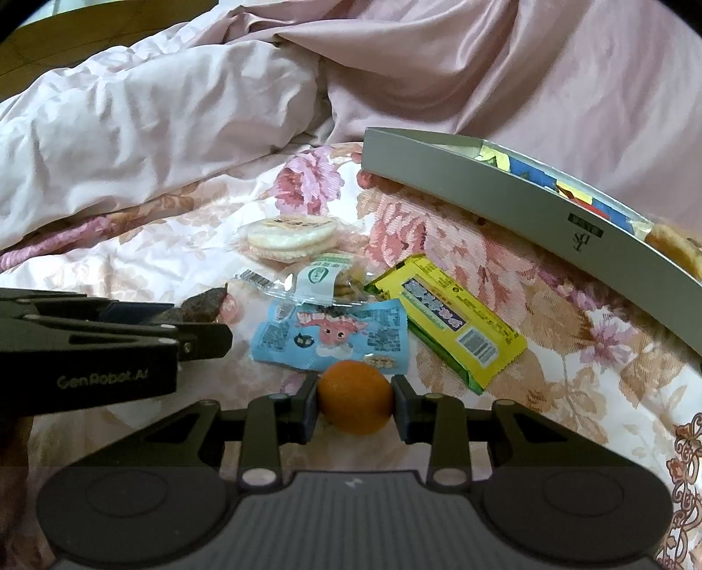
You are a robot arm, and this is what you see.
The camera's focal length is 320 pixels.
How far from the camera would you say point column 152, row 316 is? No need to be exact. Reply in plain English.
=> I'd estimate 0.16 metres.
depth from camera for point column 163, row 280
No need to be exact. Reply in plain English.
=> Its depth is about 0.22 metres.
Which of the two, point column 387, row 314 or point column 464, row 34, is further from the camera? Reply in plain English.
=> Point column 464, row 34 lies farther out.
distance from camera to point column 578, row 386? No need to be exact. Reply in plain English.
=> Approximately 0.17 metres.
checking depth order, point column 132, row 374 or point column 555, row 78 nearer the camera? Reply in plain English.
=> Point column 132, row 374, by the look of it.
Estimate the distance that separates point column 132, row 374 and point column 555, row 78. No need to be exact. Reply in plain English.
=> Somewhere around 0.61 metres.
